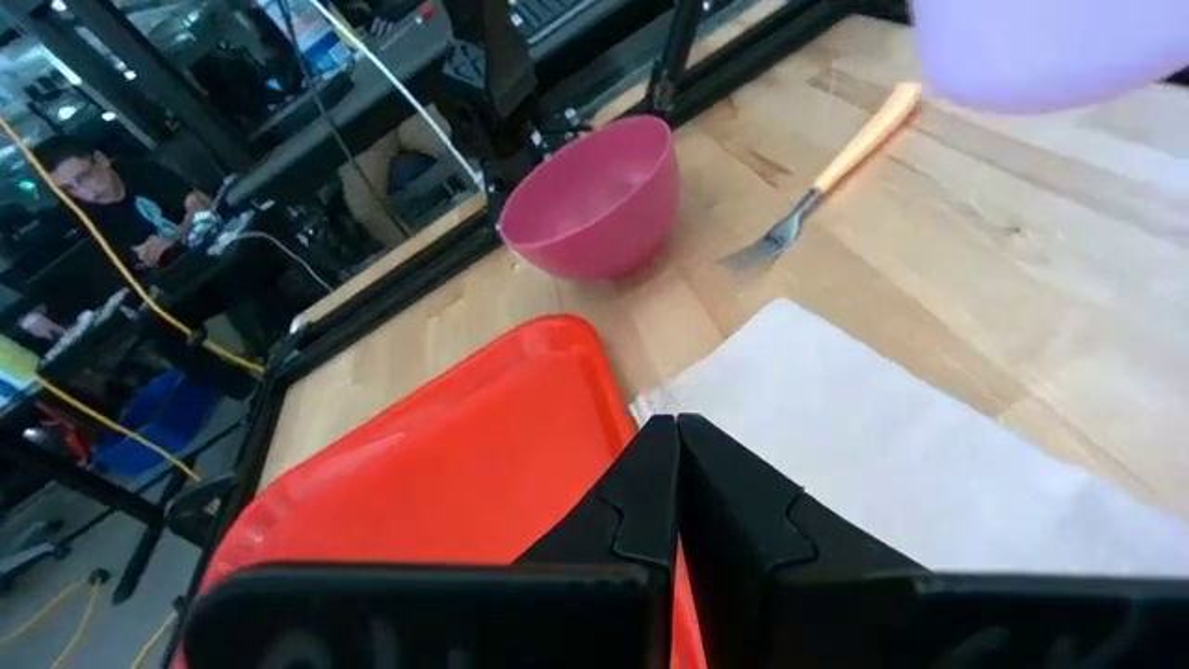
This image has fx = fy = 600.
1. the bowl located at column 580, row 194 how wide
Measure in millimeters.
128 millimeters
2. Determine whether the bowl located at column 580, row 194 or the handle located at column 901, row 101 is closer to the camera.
the handle
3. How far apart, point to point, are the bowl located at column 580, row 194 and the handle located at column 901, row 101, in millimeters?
256 millimeters
